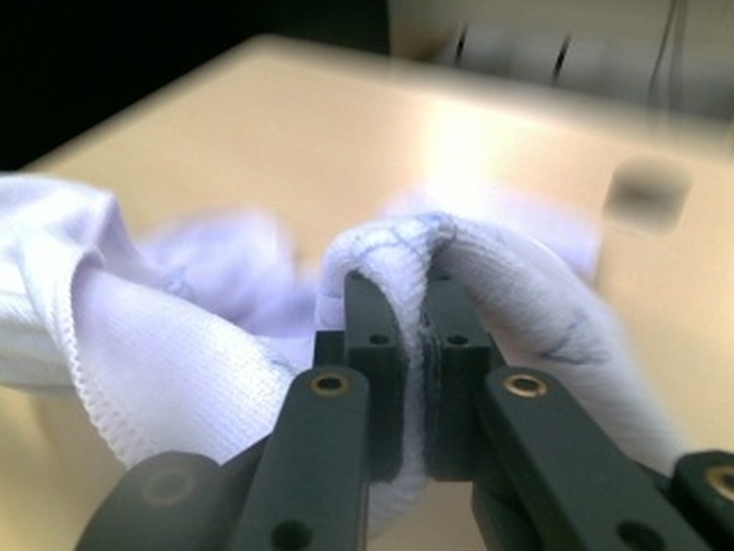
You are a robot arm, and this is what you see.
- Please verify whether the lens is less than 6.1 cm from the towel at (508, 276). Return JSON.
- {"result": false}
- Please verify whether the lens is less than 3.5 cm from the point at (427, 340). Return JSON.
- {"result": false}
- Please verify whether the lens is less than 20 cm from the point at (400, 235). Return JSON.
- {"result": true}
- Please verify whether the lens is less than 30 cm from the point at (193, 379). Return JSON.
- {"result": true}
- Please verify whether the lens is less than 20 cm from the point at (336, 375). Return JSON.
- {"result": true}
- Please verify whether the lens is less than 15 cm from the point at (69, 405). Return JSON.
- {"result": false}
